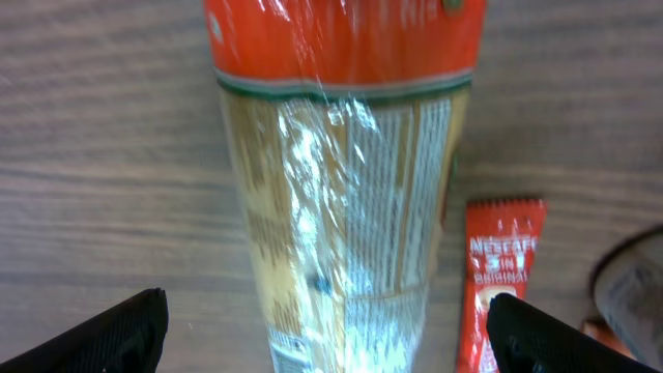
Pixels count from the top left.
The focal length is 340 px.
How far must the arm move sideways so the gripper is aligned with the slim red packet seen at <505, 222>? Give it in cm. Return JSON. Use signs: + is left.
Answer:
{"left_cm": -7.8}
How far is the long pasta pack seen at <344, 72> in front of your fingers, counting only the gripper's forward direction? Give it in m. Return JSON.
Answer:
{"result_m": 0.018}
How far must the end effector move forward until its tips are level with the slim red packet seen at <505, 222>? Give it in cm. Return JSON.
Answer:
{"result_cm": 5.7}
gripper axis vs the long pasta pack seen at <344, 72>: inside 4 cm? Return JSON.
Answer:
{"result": false}
